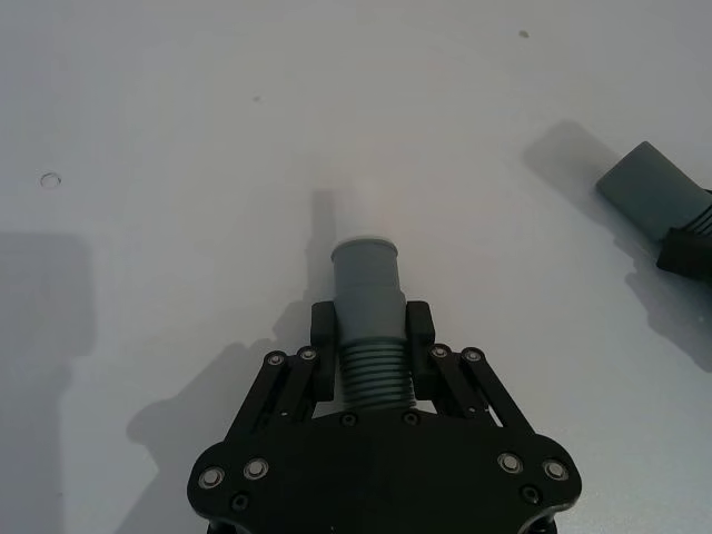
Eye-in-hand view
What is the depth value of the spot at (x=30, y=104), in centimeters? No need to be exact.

15

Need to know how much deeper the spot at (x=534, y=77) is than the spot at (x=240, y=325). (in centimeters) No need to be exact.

8

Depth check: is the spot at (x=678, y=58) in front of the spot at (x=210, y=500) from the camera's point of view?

nope

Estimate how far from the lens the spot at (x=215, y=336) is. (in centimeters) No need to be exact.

14

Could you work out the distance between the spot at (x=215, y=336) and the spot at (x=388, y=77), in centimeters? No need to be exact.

14

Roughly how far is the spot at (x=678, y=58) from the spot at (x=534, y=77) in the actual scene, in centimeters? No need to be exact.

11

